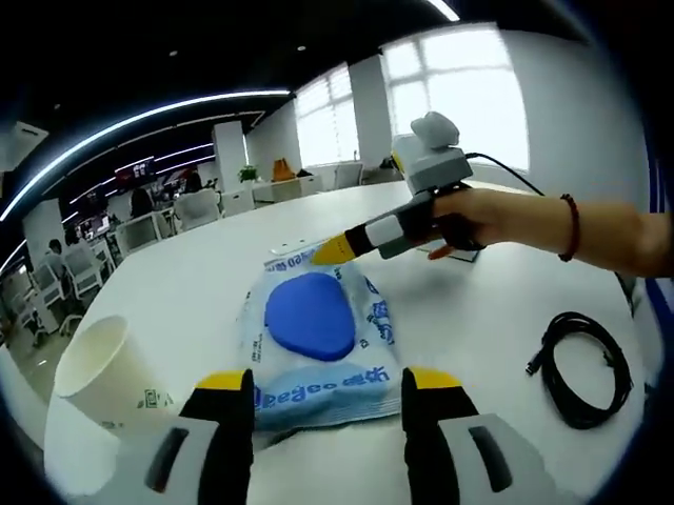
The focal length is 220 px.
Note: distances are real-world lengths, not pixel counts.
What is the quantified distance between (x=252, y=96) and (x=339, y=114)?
200.1 centimetres

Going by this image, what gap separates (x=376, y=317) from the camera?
0.18m

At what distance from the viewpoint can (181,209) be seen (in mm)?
1939

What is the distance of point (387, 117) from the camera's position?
238.9 centimetres

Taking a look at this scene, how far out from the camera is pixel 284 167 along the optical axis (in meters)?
3.10

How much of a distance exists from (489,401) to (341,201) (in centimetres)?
75.4

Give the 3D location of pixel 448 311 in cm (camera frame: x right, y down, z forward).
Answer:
(11.2, 4.6, 19.7)

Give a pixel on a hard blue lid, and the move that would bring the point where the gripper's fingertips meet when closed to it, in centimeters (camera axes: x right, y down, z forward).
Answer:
(309,316), offset (-1.9, -0.8, 6.2)

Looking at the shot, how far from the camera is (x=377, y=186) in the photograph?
1.11 m

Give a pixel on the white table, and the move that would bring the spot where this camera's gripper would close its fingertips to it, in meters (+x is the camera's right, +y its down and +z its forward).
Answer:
(474, 316), offset (0.140, -0.001, 0.060)

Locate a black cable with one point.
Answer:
(581, 363)

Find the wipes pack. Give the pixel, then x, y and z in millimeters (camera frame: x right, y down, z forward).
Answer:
[316, 335], at (-14, 53, 166)

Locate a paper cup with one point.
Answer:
[97,370]

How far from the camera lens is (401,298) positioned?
0.23 meters

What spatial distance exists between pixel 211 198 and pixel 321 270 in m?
2.44

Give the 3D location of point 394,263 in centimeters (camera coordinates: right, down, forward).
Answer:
(8.3, -0.3, 30.4)

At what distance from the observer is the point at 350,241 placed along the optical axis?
0.767 ft

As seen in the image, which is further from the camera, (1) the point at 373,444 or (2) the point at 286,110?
(2) the point at 286,110

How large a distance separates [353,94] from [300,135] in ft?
5.37

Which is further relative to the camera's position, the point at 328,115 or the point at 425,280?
the point at 328,115

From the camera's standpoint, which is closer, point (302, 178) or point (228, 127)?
point (302, 178)

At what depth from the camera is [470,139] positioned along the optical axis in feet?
5.72
